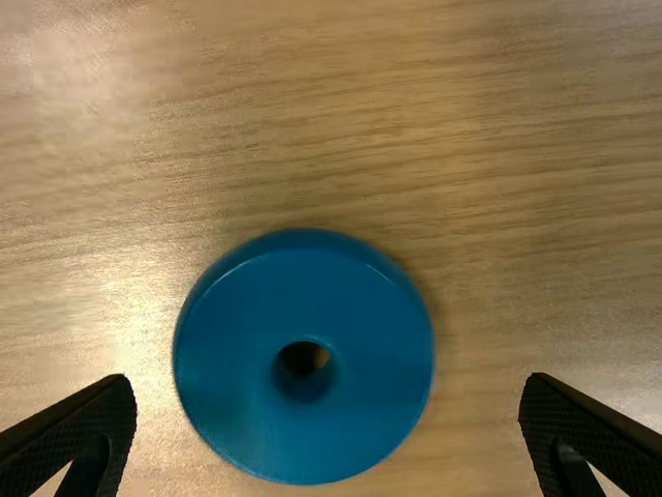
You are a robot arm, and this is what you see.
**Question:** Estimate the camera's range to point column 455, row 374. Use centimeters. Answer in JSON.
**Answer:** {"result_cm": 12.0}

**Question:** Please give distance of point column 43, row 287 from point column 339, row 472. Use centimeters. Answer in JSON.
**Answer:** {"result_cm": 9.6}

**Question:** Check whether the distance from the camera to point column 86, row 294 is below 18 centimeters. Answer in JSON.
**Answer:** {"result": true}

